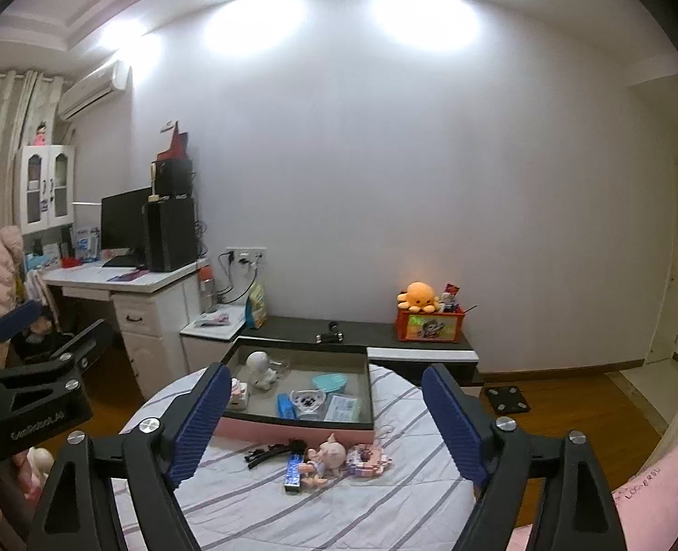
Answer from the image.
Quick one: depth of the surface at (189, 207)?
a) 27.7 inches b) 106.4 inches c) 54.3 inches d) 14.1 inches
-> c) 54.3 inches
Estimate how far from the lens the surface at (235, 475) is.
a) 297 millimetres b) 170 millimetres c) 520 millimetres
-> a) 297 millimetres
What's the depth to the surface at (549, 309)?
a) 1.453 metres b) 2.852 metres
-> a) 1.453 metres
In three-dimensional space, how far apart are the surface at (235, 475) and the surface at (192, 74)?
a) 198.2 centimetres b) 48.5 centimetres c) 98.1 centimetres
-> a) 198.2 centimetres
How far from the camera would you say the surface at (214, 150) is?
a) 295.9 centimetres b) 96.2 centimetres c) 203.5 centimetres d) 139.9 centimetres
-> d) 139.9 centimetres
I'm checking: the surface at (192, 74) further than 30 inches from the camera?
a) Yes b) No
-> a) Yes
